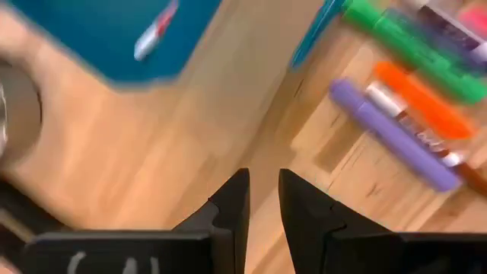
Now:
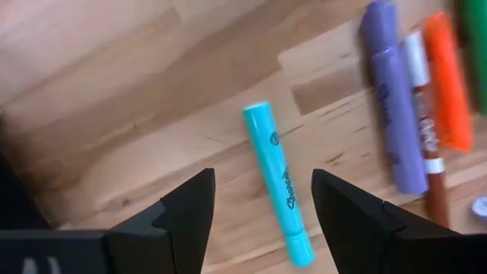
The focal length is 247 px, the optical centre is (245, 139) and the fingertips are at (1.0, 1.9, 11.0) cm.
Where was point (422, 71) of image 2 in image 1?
[394, 102]
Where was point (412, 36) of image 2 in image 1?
[370, 86]
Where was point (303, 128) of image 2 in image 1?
[336, 181]
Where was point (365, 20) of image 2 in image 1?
[333, 92]
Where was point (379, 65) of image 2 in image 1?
[360, 117]
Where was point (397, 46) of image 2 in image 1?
[364, 99]
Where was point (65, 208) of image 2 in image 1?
out of view
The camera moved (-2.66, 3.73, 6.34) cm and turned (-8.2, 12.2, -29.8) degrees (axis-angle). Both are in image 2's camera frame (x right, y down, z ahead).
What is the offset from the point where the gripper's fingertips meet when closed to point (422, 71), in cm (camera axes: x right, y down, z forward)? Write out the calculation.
Same point in image 1: (394, 102)
Lens distortion: small
With the camera's turn undone = (394, 102) rotated by (8.2, -12.2, 29.8) degrees = (340, 132)
Disparity in x = 340 - 422 = -82 px
Pixels from centre = 340 - 245 = 95 px
Depth = (focal length * move right - pixels from centre * move ahead) / disparity = (247 * (-2.66) - 95 * 6.34) / (-82) = (-657.02 - 602.3) / (-82) = -1259.32 / (-82) = 15.4 cm
Right of the camera ~ 11.2 cm
Down from the camera ~ -4.3 cm
From the fingertips = (right, down, depth) - fingertips = (11.2, -4.3, 15.4) - (1.0, 1.9, 11.0) = (10.2, -6.2, 4.4) cm
Between the fingers? no
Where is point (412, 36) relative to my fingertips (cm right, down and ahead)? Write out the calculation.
Same point in image 1: (370, 86)
Lens distortion: small
With the camera's turn undone = (370, 86) rotated by (8.2, -12.2, 29.8) degrees = (331, 109)
Disparity in x = 331 - 412 = -81 px
Pixels from centre = 331 - 245 = 86 px
Depth = (focal length * move right - pixels from centre * move ahead) / disparity = (247 * (-2.66) - 86 * 6.34) / (-81) = (-657.02 - 545.24) / (-81) = -1202.26 / (-81) = 14.8 cm
Right of the camera = (x - centre x) * depth / focal length = (412 - 245) * 14.8 / 247 = 10.0 cm
Down from the camera = (y - centre y) * depth / focal length = (36 - 139) * 14.8 / 247 = -6.2 cm
From the fingertips = (right, down, depth) - fingertips = (10.0, -6.2, 14.8) - (1.0, 1.9, 11.0) = (9.0, -8.1, 3.8) cm
Between the fingers? no
